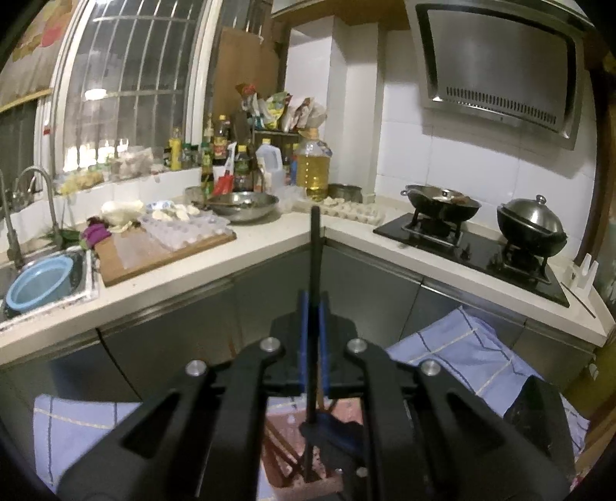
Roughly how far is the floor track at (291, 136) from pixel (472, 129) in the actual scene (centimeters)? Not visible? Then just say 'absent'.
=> absent
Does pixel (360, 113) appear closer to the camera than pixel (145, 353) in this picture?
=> No.
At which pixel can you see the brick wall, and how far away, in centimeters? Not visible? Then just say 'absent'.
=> absent
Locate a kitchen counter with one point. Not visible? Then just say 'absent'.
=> (268, 246)
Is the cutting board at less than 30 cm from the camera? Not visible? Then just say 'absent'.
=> No.
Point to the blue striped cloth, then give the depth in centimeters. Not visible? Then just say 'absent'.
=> (470, 354), 42.1 cm
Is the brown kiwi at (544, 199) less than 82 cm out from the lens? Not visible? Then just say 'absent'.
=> absent
